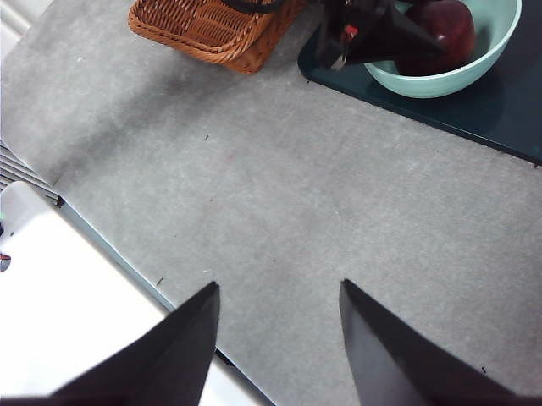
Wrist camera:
If the plum at <440, 34> were pushed sideways toward the image's middle, would it go left or right?
=> left
If the robot turned its wrist camera as little as possible so that the plum at <440, 34> ended up dead centre, would it turn left or right?
=> right
